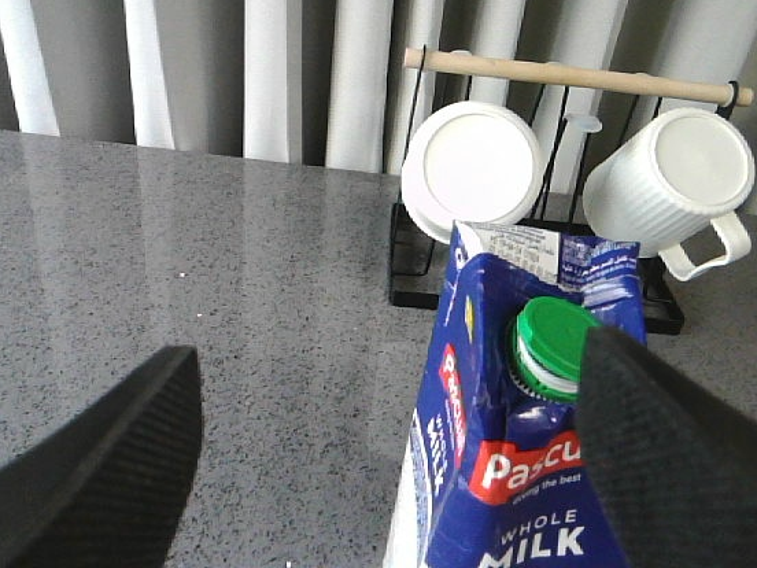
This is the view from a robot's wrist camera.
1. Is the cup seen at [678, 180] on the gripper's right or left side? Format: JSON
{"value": "right"}
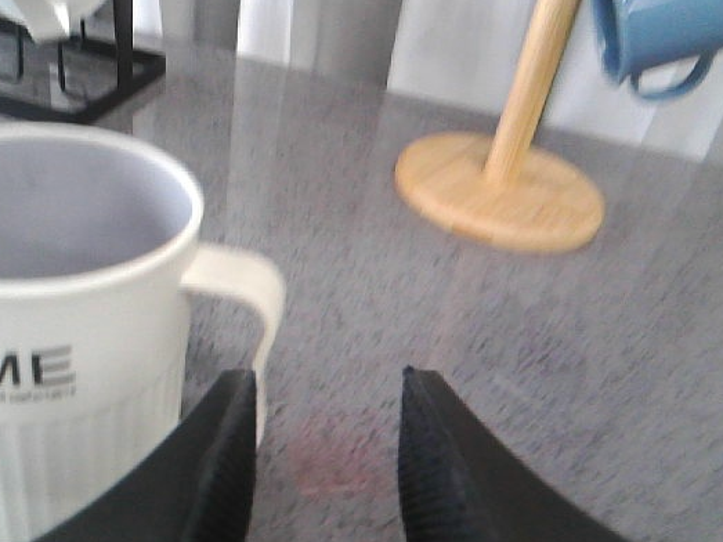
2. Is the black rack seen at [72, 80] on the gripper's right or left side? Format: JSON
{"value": "left"}
